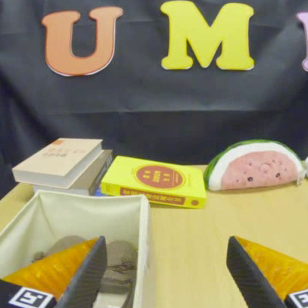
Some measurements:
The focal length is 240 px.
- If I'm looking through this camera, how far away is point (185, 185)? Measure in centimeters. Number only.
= 62.4
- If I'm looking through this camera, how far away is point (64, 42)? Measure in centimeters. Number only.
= 84.3
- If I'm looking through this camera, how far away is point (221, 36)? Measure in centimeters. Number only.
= 80.4
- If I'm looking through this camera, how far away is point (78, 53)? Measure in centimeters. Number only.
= 85.8
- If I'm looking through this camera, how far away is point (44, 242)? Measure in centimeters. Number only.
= 34.8
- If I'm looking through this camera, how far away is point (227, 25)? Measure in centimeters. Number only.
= 78.5
